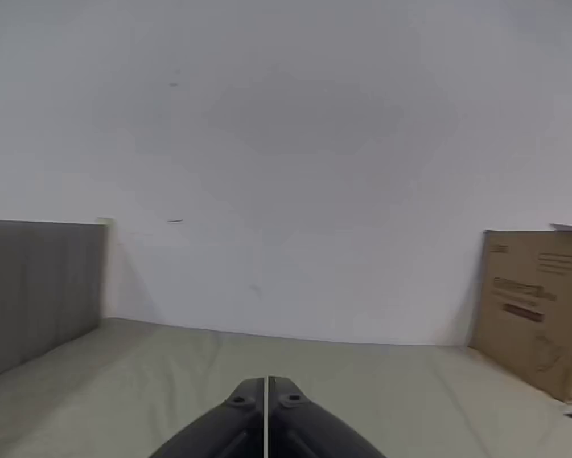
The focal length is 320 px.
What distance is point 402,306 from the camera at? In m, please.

Around 1.199 meters

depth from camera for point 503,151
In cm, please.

Around 123.4 centimeters

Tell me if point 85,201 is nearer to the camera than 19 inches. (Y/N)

N

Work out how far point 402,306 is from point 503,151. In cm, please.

Around 84.0 centimeters

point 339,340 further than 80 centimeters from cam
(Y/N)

Y

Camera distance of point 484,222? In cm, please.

Around 122.9 centimeters

